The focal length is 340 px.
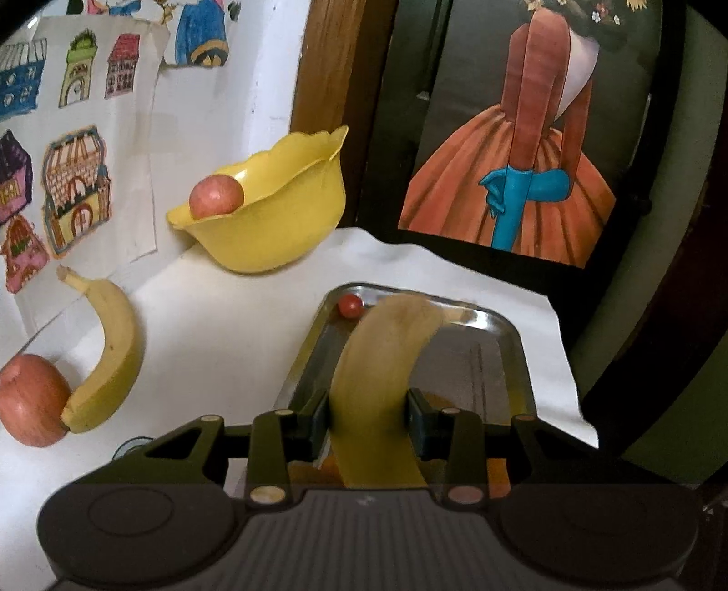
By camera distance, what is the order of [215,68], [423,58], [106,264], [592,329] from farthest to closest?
1. [592,329]
2. [423,58]
3. [215,68]
4. [106,264]

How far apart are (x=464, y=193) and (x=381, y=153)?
21.2cm

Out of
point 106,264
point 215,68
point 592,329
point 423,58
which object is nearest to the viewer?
point 106,264

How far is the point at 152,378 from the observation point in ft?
0.762

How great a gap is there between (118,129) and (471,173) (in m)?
0.679

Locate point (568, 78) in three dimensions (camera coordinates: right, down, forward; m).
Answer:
(0.463, -0.547, 0.525)

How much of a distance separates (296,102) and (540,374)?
48.4 cm

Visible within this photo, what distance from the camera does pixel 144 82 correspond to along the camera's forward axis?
0.703ft

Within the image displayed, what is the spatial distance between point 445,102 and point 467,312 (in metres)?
0.494

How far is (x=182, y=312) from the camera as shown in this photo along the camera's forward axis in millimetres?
301

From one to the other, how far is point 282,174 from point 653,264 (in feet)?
3.191

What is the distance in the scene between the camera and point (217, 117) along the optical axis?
0.358m

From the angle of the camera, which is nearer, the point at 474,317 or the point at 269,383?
the point at 269,383

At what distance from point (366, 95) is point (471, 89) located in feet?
0.791

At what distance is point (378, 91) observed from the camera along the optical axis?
570mm

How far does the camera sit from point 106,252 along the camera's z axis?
25.7 centimetres

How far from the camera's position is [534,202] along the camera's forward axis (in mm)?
729

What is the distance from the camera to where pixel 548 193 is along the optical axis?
2.337ft

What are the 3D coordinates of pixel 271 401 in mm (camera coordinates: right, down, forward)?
(-72, 65, 245)

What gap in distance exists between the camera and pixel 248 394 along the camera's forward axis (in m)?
0.246

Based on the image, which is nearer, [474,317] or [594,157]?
[474,317]

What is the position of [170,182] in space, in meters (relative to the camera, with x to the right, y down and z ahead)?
(-0.229, -0.157, 0.325)

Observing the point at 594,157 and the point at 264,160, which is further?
the point at 594,157
